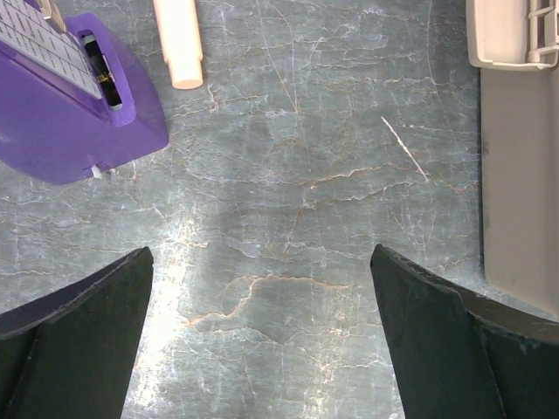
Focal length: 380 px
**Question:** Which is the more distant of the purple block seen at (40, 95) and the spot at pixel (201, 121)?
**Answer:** the spot at pixel (201, 121)

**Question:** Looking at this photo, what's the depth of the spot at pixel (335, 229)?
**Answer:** 32.3 centimeters

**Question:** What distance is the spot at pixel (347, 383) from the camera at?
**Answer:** 31.9 centimeters

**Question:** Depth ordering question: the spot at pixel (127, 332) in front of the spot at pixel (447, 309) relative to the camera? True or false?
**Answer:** false

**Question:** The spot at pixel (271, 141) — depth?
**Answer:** 32.0 centimeters

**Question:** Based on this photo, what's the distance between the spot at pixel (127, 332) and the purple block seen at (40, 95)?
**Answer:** 13.6 centimeters

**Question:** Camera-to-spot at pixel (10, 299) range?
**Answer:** 29.3 centimeters

